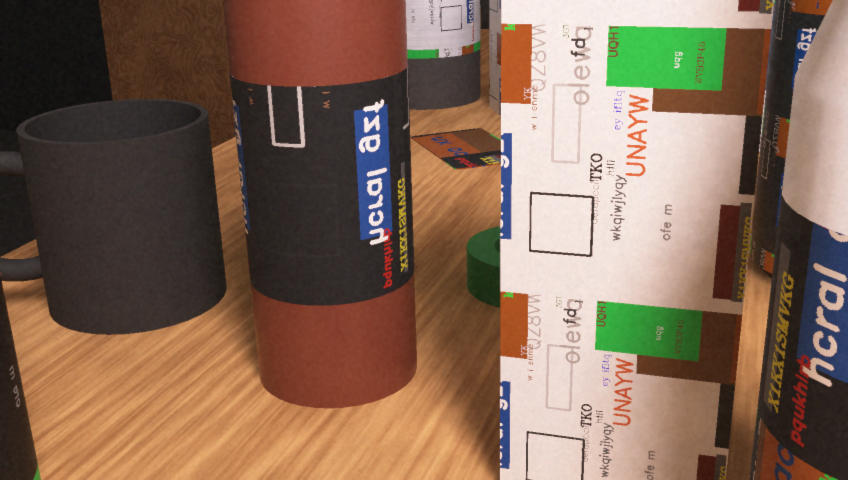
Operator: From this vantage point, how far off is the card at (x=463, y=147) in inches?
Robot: about 25.7 inches
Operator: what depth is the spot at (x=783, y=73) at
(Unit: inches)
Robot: about 15.9 inches
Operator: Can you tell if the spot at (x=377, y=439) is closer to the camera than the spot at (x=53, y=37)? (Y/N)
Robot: Y
